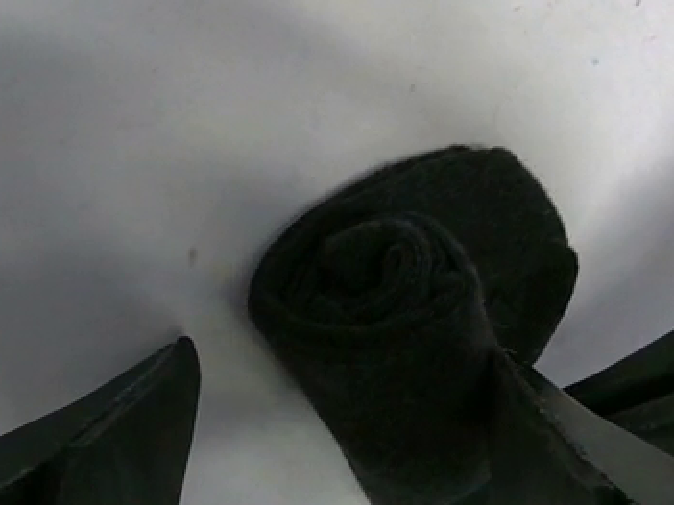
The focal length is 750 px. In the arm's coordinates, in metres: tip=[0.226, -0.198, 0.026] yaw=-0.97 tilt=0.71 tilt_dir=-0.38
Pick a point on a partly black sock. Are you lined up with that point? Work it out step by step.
Partly black sock: pixel (436, 264)
Going straight down, the gripper lands at: (337, 362)
Offset right in the picture: about 0.021 m
Offset up in the picture: about 0.017 m
Picture right, in the arm's axes = (cos(yaw), sin(yaw)) = (cos(-0.97), sin(-0.97)) = (0.565, -0.825)
Picture up, in the arm's axes = (-sin(yaw), cos(yaw)) = (0.825, 0.565)
Move = offset right * picture right + offset up * picture up = 0.021 * (0.565, -0.825) + 0.017 * (0.825, 0.565) = (0.026, -0.008) m
Goal = tip + move = (0.226, -0.198) + (0.026, -0.008) = (0.252, -0.206) m
Distance to move = sqrt(0.026^2 + (-0.008)^2) = 0.027 m
Lined up (within 0.02 m)? 0.027 >= 0.02, so no
